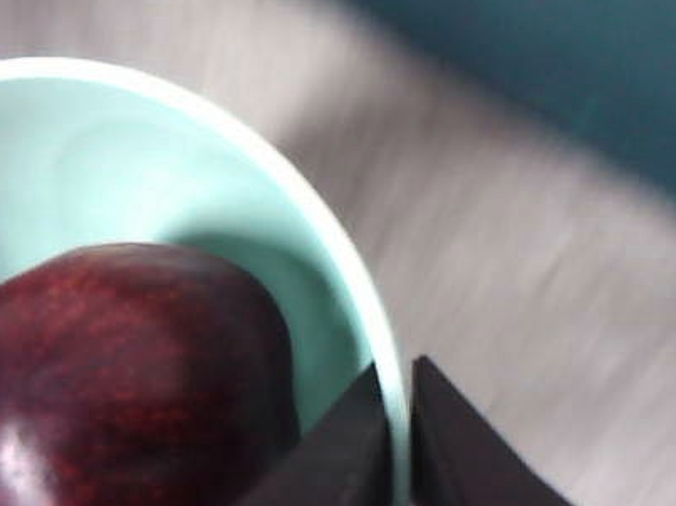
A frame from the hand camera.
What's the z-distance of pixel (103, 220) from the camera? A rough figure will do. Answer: approx. 16 centimetres
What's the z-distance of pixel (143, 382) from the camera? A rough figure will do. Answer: approx. 11 centimetres
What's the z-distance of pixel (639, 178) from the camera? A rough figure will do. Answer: approx. 18 centimetres
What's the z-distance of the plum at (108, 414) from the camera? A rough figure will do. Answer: approx. 11 centimetres
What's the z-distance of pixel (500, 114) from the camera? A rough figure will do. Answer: approx. 20 centimetres
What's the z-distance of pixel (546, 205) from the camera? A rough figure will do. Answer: approx. 20 centimetres
